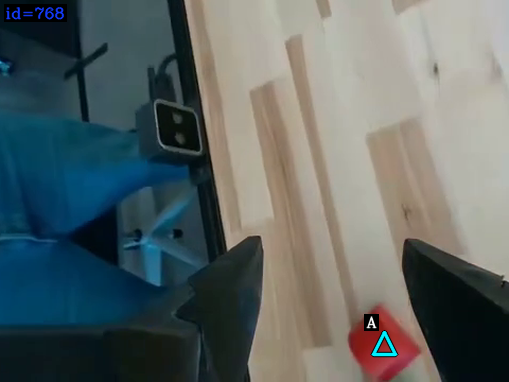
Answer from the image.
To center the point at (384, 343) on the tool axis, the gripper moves 3.9 cm right and 10.1 cm down.
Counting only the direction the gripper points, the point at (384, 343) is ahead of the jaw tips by 6.5 cm.
